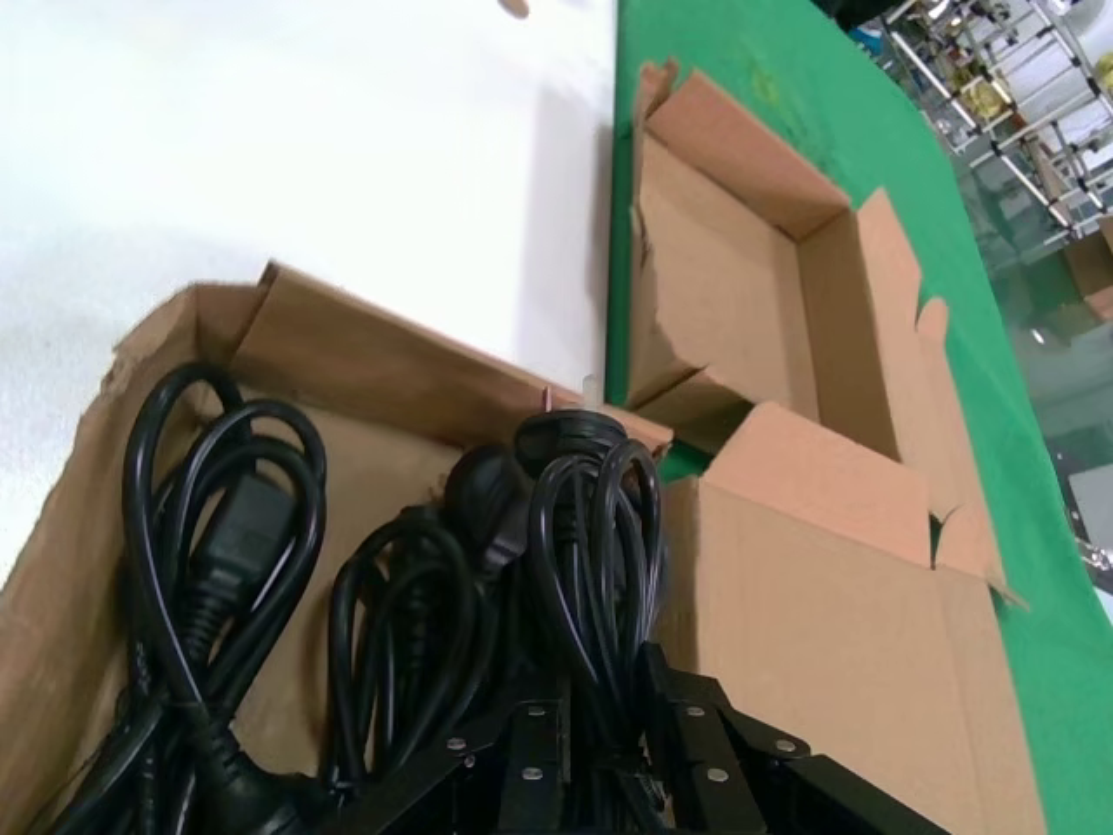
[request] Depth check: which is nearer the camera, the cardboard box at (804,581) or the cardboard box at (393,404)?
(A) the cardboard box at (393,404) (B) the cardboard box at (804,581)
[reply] A
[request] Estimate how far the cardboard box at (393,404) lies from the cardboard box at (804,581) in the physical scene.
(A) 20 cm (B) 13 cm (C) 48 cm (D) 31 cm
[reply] A
